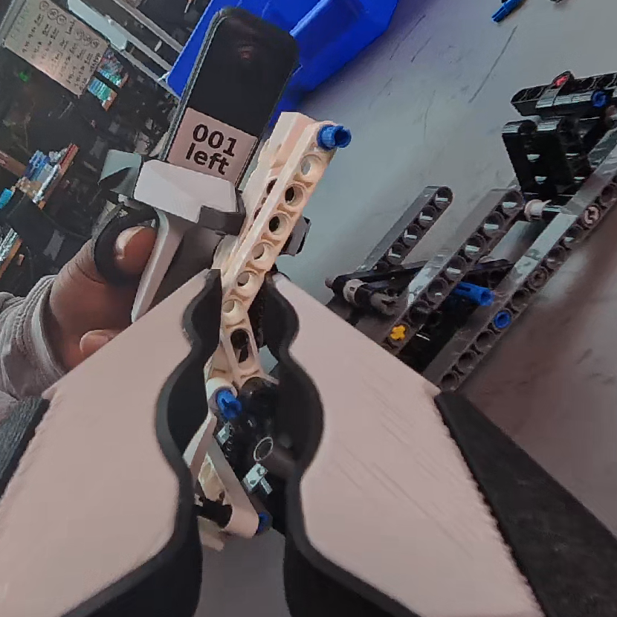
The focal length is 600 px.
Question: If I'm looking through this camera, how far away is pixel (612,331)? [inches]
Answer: 6.8 inches.

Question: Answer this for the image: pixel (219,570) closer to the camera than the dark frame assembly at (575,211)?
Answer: No.

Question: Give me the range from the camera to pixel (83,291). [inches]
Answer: 10.7 inches.

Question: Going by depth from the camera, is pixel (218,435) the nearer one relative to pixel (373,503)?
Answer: No.

